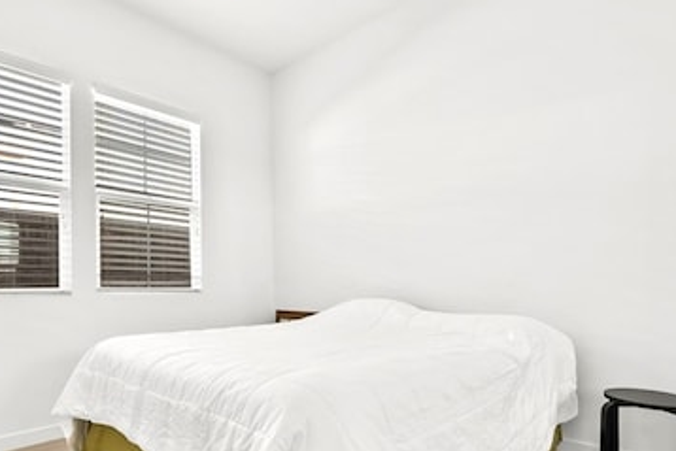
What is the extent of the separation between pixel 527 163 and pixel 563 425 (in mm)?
1429

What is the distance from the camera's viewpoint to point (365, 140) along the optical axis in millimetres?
3504

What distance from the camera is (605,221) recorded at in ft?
8.20

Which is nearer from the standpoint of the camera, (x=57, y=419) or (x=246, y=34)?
(x=57, y=419)

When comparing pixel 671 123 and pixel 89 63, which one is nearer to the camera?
pixel 671 123

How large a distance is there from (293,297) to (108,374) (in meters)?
2.20

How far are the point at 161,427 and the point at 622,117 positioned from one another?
2526 millimetres

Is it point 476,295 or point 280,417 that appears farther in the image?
point 476,295

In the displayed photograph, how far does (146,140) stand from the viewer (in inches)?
126

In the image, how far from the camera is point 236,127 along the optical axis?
12.7 feet

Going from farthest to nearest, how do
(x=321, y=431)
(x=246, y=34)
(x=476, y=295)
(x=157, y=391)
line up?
(x=246, y=34) → (x=476, y=295) → (x=157, y=391) → (x=321, y=431)

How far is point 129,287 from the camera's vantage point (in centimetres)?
294

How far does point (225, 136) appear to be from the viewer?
148 inches

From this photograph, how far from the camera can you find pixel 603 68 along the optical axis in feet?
8.56

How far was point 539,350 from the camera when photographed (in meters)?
2.14

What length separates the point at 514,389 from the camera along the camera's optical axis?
1820mm

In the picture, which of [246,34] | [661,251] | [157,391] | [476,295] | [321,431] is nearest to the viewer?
[321,431]

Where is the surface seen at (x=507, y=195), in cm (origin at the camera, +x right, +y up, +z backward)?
(92, 14, -280)

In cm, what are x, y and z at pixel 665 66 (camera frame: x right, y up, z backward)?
(146, 69, -245)

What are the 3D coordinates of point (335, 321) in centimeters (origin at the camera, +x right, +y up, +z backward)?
(-4, -61, -280)

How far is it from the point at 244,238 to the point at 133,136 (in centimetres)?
119

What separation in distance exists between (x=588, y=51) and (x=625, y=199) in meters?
0.79

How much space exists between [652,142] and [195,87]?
2.88 metres
